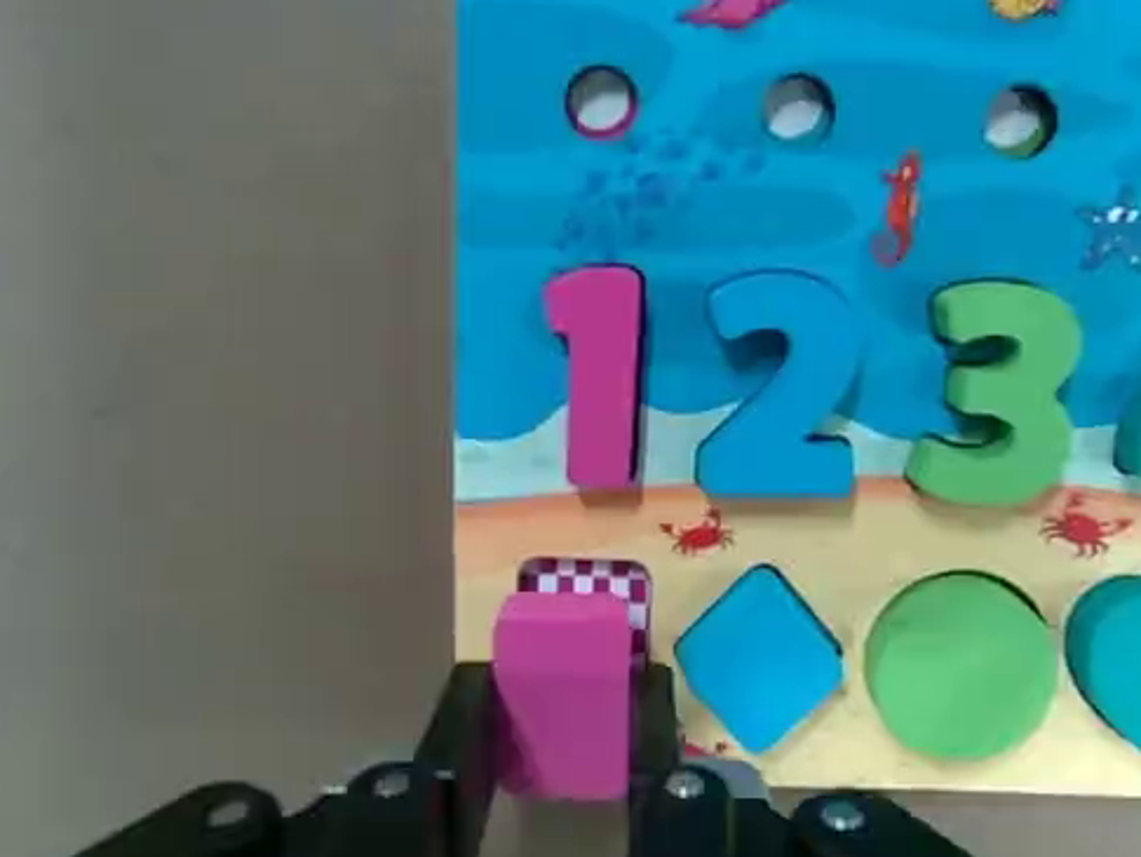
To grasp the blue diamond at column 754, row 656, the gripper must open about 2.6 cm.
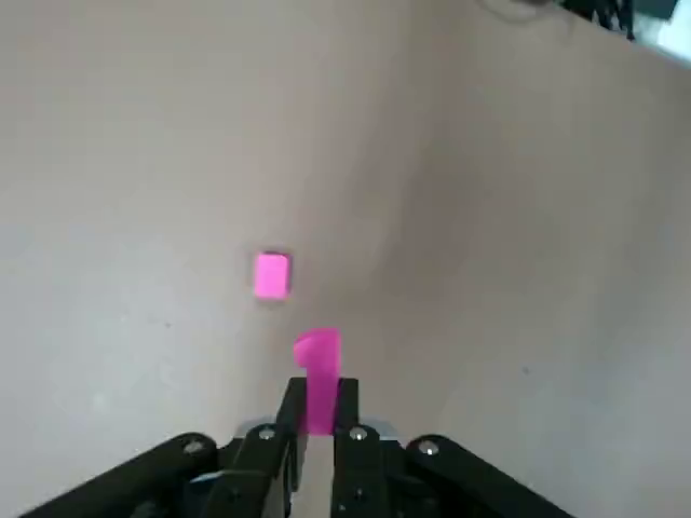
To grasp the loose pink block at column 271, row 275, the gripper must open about 2.8 cm.
